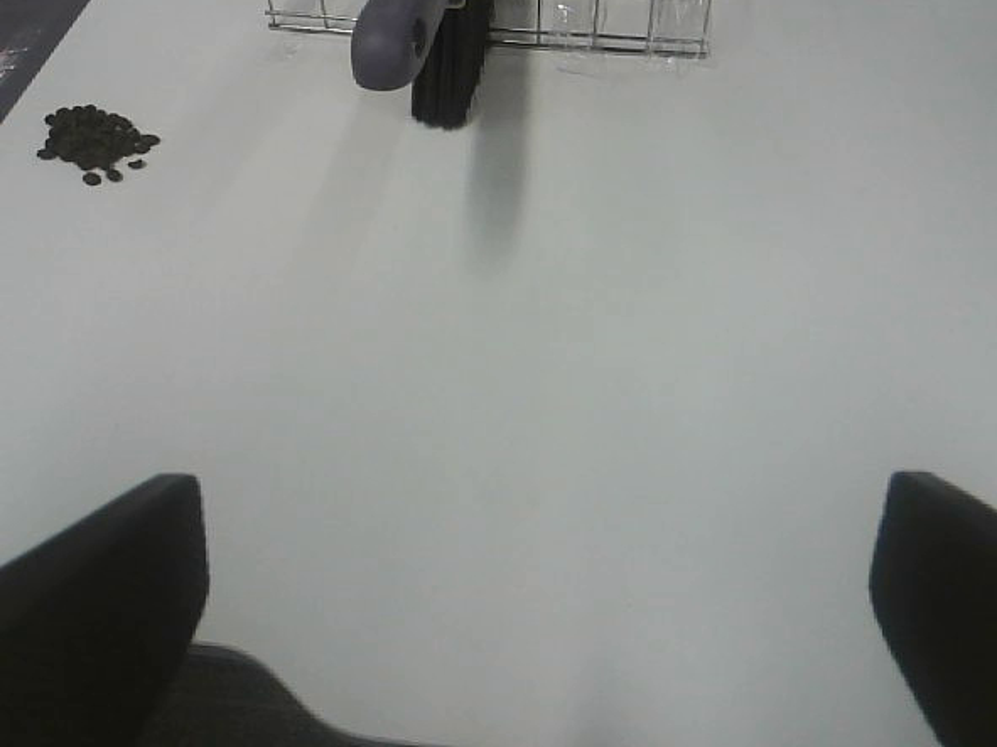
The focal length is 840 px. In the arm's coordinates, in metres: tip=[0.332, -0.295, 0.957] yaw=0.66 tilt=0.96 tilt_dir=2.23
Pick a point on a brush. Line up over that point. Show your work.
Brush: at (424, 7)
Going straight down, the gripper lands: below the picture
Offset right in the picture ≈ -0.045 m
Offset up in the picture ≈ 0.276 m
Picture right, in the arm's axes = (cos(yaw), sin(yaw)) = (cos(0.66), sin(0.66)) = (0.790, 0.613)
Picture up, in the arm's axes = (-sin(yaw), cos(yaw)) = (-0.613, 0.790)
Move = offset right × picture right + offset up × picture up = -0.045 × (0.790, 0.613) + 0.276 × (-0.613, 0.790) = (-0.205, 0.190) m
Target = tip + move = (0.332, -0.295) + (-0.205, 0.190) = (0.127, -0.105) m
Length of the move = √((-0.205)² + 0.190²) = 0.280 m
Lined up already (within 0.02 m)? 0.280 ≥ 0.02, so no
